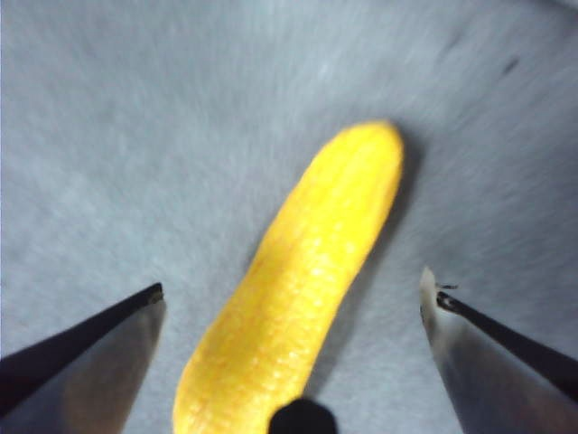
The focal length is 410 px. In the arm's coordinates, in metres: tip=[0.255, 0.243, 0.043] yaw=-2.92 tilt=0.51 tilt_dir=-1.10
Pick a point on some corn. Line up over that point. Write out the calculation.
Corn: at (249, 365)
Spot straight below the gripper: (296, 294)
Error right in the picture: about -0.014 m
Error up in the picture: about -0.022 m
Picture right, in the arm's axes = (cos(yaw), sin(yaw)) = (cos(-2.92), sin(-2.92)) = (-0.976, -0.220)
Picture up, in the arm's axes = (-sin(yaw), cos(yaw)) = (0.220, -0.976)
Move = error right * picture right + error up * picture up = -0.014 * (-0.976, -0.220) + (-0.022) * (0.220, -0.976) = (0.009, 0.025) m
New position = tip + move = (0.255, 0.243) + (0.009, 0.025) = (0.264, 0.268) m
Length of the move = sqrt(0.009^2 + 0.025^2) = 0.027 m
Lined up to begin with (within 0.02 m)? 0.027 >= 0.02, so no
